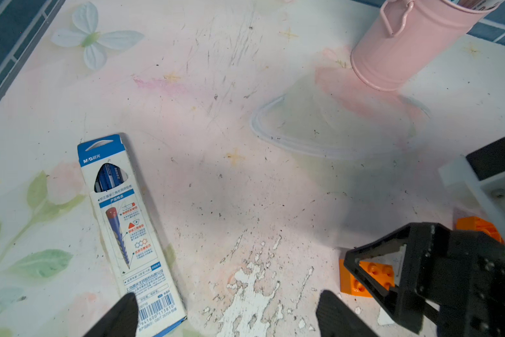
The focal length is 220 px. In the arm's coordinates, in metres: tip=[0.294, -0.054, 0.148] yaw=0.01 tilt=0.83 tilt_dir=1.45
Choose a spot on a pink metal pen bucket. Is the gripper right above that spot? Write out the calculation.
Pink metal pen bucket: at (419, 24)
Going straight down, the gripper lands at: (209, 271)
Error right in the picture ≈ 0.224 m
Error up in the picture ≈ 0.243 m
Picture right, in the arm's axes = (cos(yaw), sin(yaw)) = (cos(0.01), sin(0.01)) = (1.000, 0.010)
Picture up, in the arm's axes = (-sin(yaw), cos(yaw)) = (-0.010, 1.000)
Move = error right × picture right + error up × picture up = 0.224 × (1.000, 0.010) + 0.243 × (-0.010, 1.000) = (0.222, 0.245) m
Goal = tip + move = (0.294, -0.054) + (0.222, 0.245) = (0.516, 0.191) m
Distance to move = √(0.222² + 0.245²) = 0.331 m
Lined up (within 0.02 m)? 0.331 ≥ 0.02, so no
